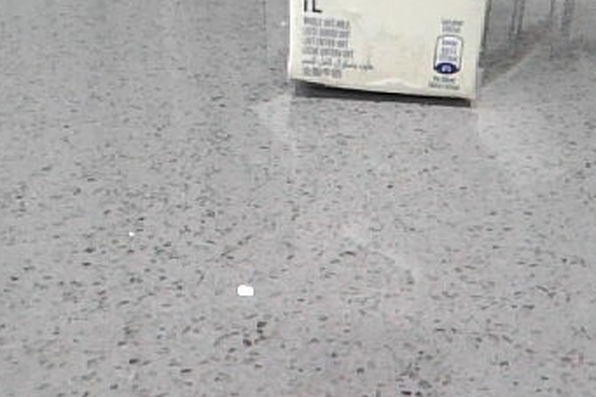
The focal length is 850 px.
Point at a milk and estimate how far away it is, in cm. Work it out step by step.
Pixel: (390, 13)
Opposite edges: (291, 14), (483, 14)
Apparent span = 483 - 291 = 192 px
Physical span ≈ 7.1 cm
Distance from the camera = focal length * physical span / apparent span = 850 * 7.1 / 192 = 31.4 cm
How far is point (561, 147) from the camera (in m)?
0.309
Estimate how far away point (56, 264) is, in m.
0.234
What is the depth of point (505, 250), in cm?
25.0
